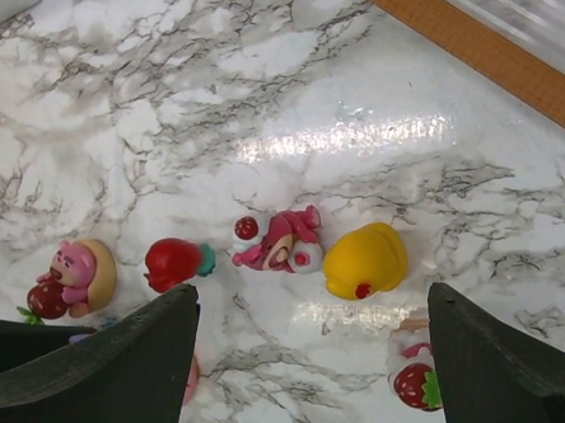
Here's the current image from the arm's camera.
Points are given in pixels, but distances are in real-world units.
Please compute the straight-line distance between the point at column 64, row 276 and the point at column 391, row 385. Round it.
about 27 cm
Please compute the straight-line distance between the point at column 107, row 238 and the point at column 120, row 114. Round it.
about 10 cm
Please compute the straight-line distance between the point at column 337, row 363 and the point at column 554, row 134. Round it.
about 19 cm
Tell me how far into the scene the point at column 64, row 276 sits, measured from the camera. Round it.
about 40 cm
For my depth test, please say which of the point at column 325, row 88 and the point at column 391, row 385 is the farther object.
the point at column 325, row 88
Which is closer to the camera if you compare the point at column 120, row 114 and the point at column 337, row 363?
the point at column 337, row 363
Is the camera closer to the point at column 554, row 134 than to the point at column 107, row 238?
yes
